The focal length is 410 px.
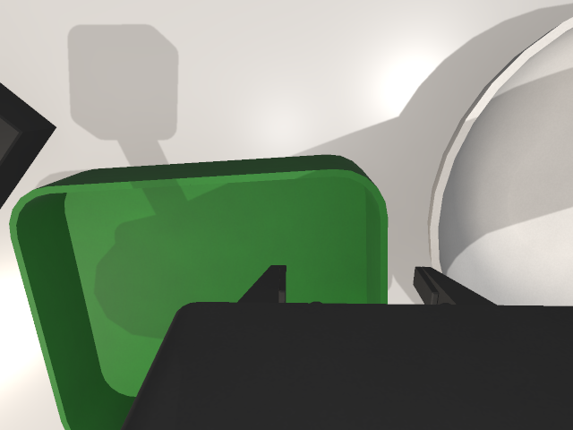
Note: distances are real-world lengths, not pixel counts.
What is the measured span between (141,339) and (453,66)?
0.202m

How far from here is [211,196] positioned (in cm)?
19.3

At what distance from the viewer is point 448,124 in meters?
0.184

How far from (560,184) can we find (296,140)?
12.2cm

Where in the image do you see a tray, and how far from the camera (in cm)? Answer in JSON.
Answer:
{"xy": [179, 255], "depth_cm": 20.2}

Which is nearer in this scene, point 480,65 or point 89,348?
point 480,65

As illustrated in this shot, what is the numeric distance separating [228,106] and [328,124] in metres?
0.046

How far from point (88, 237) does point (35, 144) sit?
0.160 feet

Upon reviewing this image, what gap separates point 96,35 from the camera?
177 mm

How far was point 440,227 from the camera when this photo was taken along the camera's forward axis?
0.565ft

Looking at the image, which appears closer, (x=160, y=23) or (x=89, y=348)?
(x=160, y=23)

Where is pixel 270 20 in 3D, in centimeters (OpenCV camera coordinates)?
(-0.7, -8.3, 17.3)

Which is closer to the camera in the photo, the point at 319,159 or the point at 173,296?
the point at 319,159

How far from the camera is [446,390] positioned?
0.074m

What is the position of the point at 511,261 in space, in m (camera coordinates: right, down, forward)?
(0.109, 0.022, 0.197)

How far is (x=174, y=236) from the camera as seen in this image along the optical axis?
0.199m

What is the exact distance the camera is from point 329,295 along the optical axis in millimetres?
206

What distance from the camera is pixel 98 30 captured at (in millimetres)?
176
